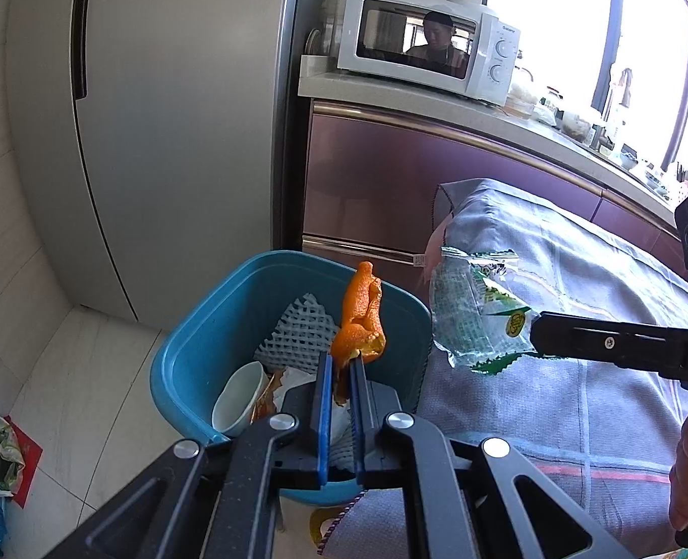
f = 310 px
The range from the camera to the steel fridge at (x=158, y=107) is 44.9cm.
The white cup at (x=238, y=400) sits 29.3cm from the camera.
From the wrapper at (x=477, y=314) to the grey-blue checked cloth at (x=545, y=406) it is 7.5cm.
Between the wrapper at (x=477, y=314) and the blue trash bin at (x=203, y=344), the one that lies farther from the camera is the blue trash bin.
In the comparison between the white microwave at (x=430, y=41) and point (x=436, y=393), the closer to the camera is point (x=436, y=393).
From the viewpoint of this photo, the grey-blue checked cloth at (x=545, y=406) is 14.5cm away.
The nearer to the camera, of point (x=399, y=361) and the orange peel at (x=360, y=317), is the orange peel at (x=360, y=317).
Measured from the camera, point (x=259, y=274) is 29.6cm away.
